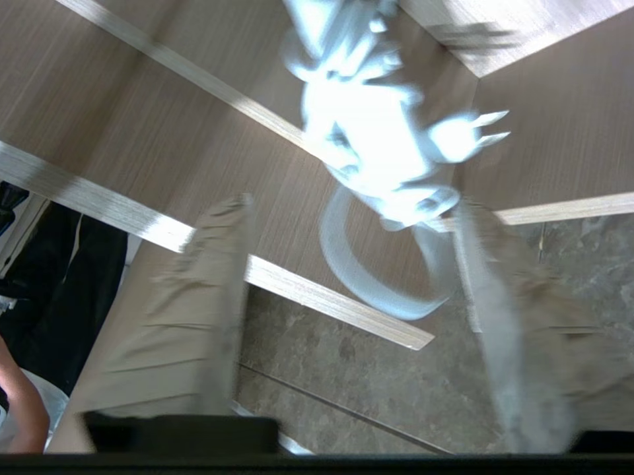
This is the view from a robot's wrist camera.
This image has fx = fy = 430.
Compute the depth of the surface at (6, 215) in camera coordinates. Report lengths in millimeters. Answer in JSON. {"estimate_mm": 1396}
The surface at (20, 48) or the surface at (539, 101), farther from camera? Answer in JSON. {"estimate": "surface at (539, 101)"}
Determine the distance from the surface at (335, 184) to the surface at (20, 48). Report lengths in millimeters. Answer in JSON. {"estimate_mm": 184}
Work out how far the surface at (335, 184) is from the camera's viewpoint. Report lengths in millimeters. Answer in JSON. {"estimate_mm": 285}
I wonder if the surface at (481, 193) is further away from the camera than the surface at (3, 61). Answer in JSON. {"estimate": true}
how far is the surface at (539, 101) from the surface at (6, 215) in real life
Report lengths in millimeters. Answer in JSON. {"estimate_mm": 1627}
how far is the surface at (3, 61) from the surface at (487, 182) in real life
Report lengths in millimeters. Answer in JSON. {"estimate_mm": 277}
